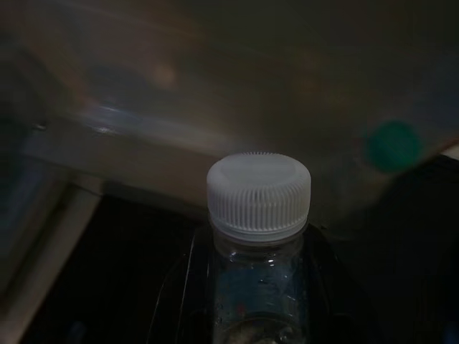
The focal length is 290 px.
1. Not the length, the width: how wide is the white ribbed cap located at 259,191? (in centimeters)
2.7 cm.
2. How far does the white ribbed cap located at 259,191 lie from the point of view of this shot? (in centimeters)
6.8 cm.
